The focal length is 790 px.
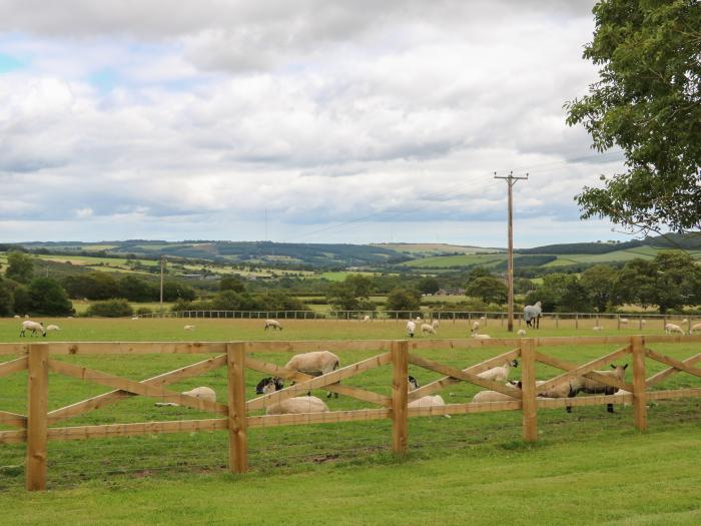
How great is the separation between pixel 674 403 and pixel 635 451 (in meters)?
6.92

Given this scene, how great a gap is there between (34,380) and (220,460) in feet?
10.2

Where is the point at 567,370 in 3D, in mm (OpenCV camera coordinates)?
(3588, 1773, 13031)

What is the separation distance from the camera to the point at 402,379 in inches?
444

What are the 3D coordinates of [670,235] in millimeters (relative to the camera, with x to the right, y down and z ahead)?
(8184, -692, 20141)

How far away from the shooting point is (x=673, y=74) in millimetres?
15812

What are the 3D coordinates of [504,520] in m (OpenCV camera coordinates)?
(1.51, 2.53, 7.75)

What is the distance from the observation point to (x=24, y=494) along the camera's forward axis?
29.6ft

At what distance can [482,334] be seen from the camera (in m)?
50.1

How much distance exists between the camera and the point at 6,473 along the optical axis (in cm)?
1039

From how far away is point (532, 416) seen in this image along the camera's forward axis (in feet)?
41.1

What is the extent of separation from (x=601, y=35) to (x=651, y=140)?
2831 millimetres

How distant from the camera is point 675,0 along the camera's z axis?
15.3 m

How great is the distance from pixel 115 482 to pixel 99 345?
1742 mm

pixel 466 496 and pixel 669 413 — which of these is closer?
pixel 466 496

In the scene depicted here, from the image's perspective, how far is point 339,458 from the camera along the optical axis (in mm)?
11359

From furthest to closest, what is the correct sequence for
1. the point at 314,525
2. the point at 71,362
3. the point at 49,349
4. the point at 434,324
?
1. the point at 434,324
2. the point at 71,362
3. the point at 49,349
4. the point at 314,525

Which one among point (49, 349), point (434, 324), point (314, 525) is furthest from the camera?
point (434, 324)

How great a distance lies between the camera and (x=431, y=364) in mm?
11344

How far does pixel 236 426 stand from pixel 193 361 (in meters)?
19.3

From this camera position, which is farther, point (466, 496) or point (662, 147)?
point (662, 147)

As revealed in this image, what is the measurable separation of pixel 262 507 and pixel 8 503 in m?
2.80

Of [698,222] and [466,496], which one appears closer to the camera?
[466,496]
